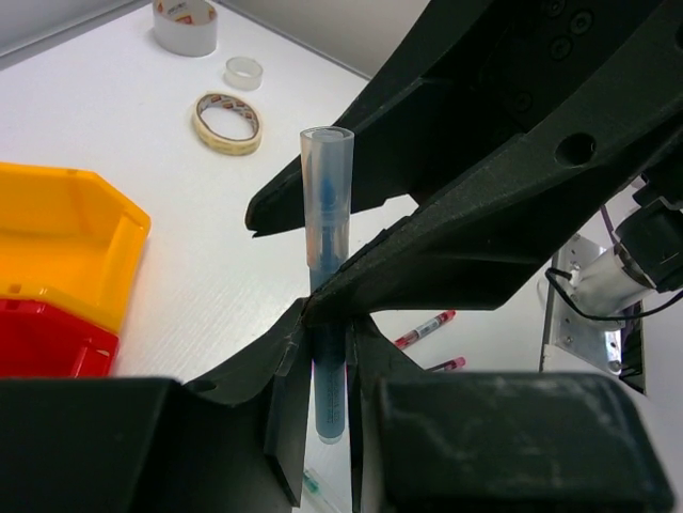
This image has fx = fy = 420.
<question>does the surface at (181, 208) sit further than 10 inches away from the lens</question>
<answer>yes</answer>
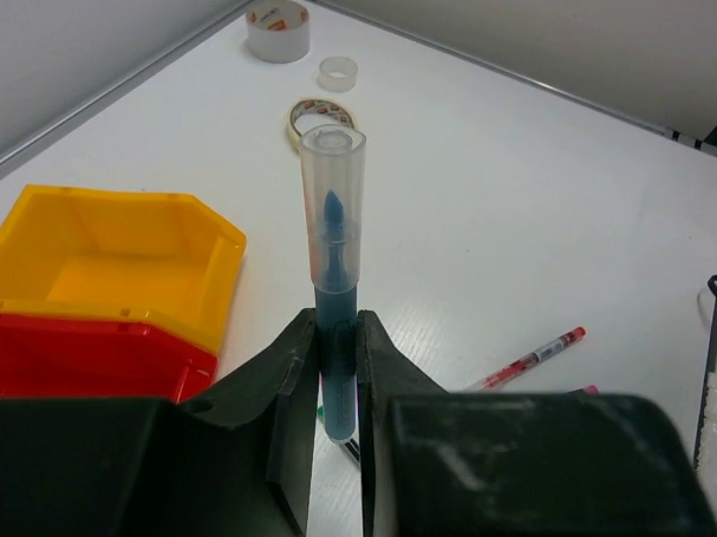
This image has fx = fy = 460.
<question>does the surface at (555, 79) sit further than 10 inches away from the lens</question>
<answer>yes</answer>
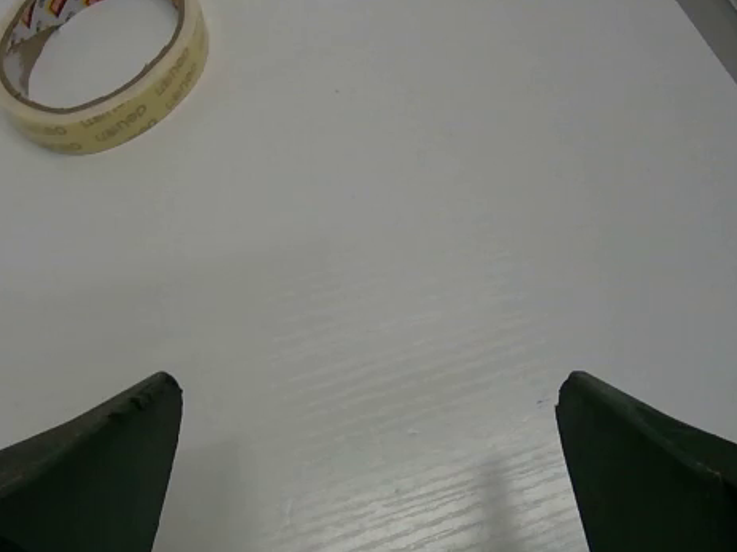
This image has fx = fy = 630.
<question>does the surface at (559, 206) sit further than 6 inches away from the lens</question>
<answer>yes</answer>
